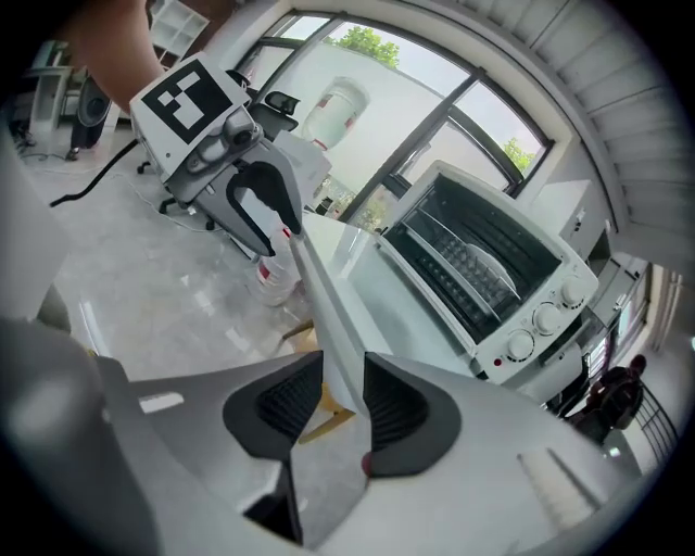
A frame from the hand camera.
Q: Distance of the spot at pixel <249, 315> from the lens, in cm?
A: It's 79.2 centimeters away.
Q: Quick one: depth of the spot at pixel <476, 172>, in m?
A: It's roughly 1.025 meters from the lens.
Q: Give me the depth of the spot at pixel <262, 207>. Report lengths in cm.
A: Looks like 91.9 centimeters.
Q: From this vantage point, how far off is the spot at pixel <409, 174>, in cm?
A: Around 120.8 centimeters.
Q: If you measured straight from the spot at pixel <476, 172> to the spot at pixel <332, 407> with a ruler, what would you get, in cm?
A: The distance is about 180.6 centimeters.
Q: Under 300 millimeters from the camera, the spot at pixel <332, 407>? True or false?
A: False
